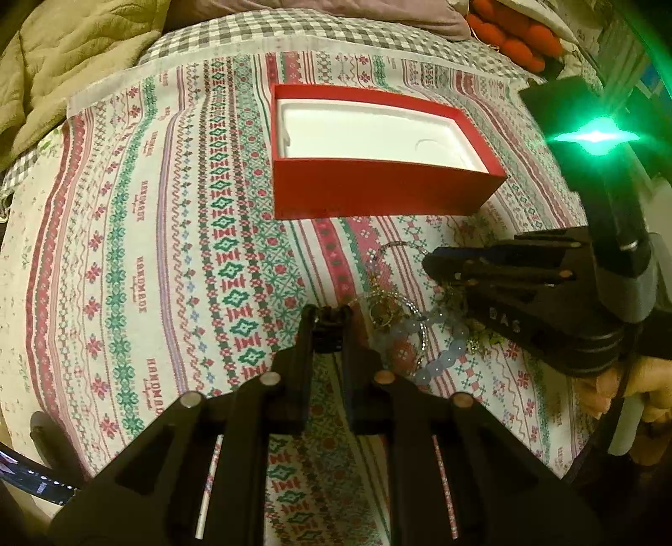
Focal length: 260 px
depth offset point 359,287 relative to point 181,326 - 2.9 centimetres
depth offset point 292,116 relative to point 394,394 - 10.7 centimetres
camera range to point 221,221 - 16.4 centimetres
